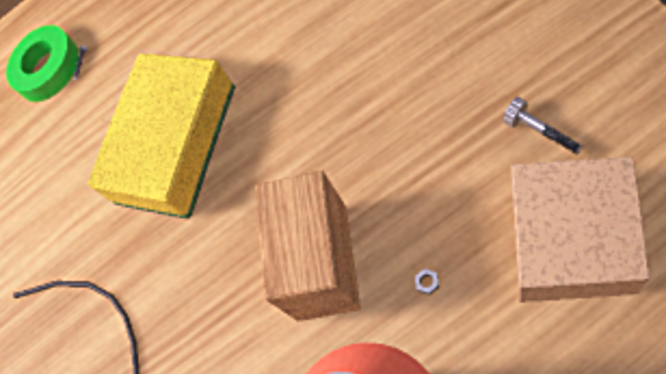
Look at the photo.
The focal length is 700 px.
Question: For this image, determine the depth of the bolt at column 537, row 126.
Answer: 41 cm

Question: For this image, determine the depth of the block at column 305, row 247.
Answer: 37 cm

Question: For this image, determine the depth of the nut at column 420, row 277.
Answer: 40 cm

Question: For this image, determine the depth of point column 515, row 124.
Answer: 42 cm

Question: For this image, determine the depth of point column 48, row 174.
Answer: 51 cm

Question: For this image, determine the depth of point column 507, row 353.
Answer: 38 cm

